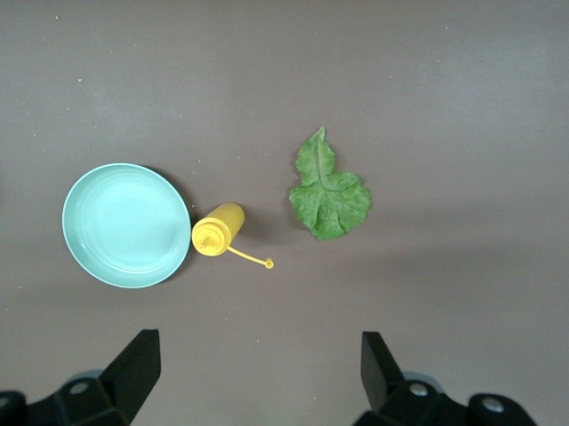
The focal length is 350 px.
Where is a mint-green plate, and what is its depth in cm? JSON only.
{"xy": [125, 221], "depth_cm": 54.5}
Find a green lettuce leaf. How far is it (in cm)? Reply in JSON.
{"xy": [331, 201], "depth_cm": 53.6}
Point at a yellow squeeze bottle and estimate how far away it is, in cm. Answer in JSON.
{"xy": [214, 232], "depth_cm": 39.9}
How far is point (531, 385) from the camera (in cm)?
60.9
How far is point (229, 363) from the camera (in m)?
0.601
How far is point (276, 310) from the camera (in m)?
0.581
